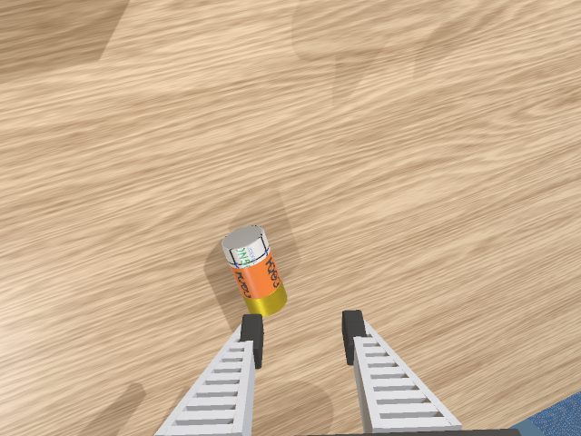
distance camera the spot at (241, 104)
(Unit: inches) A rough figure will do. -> Approximately 9 in.
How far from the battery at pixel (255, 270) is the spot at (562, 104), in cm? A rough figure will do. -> Approximately 25 cm.
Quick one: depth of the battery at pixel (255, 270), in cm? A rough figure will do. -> Approximately 23 cm.
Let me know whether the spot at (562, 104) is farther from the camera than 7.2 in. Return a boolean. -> True
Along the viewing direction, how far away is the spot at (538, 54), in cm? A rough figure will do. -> Approximately 27 cm.
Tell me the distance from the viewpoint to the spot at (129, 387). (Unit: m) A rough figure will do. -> Approximately 0.26 m.
